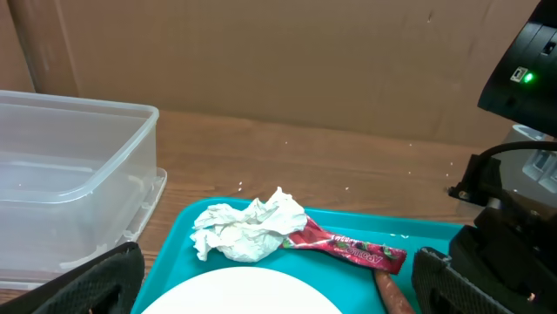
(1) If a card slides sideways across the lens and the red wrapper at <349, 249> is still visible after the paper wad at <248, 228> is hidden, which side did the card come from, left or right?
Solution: left
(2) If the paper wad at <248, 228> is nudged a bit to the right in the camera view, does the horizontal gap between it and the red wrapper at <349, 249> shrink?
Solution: yes
